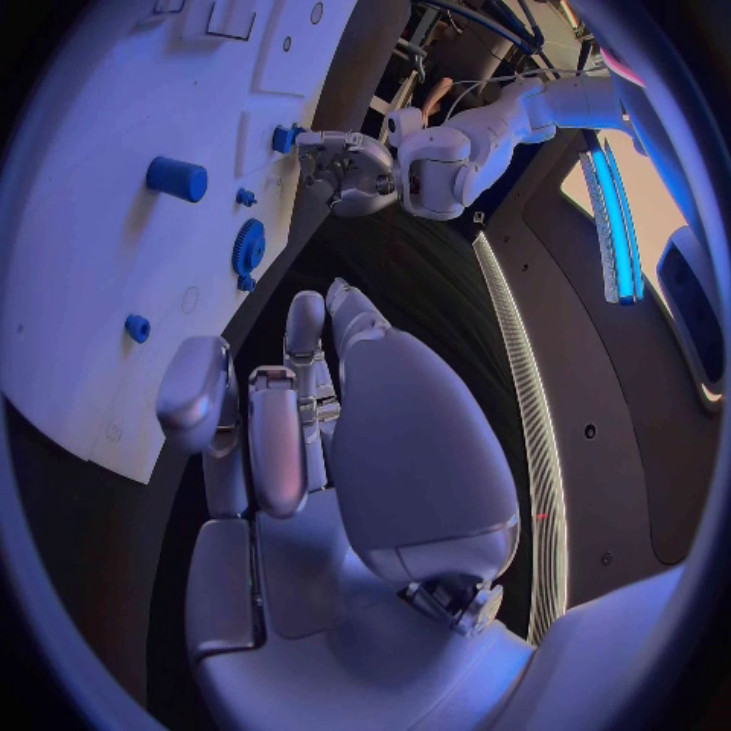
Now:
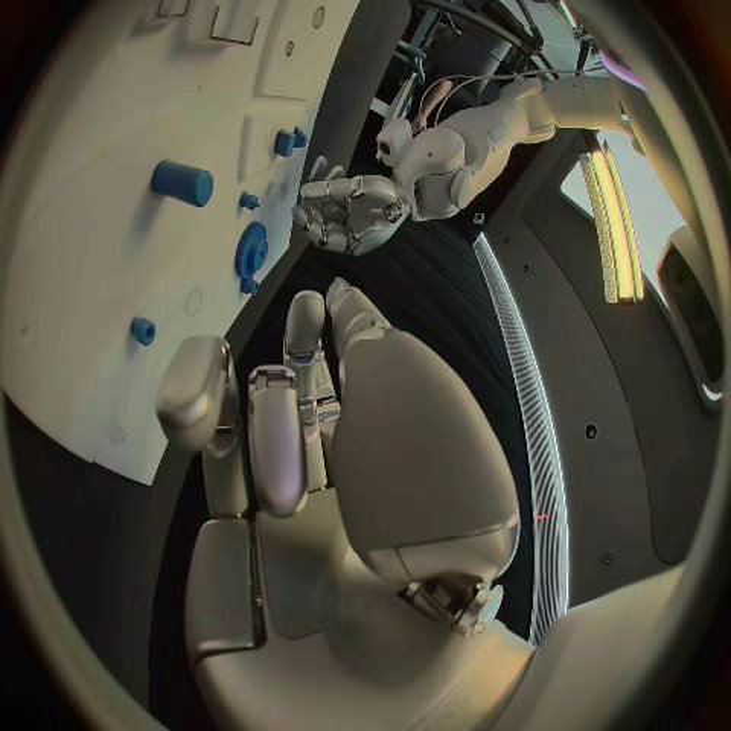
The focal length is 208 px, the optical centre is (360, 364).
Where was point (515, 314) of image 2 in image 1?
[514, 313]
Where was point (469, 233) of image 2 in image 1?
[469, 232]
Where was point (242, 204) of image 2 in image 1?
[239, 201]
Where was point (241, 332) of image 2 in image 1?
[239, 330]
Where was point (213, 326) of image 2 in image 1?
[211, 324]
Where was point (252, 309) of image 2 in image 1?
[249, 307]
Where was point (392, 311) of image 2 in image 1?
[392, 311]
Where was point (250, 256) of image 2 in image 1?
[247, 253]
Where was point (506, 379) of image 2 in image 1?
[505, 379]
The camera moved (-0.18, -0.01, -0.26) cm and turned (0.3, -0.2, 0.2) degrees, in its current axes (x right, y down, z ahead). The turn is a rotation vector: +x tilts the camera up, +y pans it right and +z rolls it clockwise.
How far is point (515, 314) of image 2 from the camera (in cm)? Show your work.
In image 1: (514, 313)
Lens distortion: too large to triangulate
Depth by eye ≈ 151.0 cm
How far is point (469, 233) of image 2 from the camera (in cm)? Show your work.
In image 1: (469, 232)
Lens distortion: too large to triangulate
Depth by eye ≈ 214.4 cm
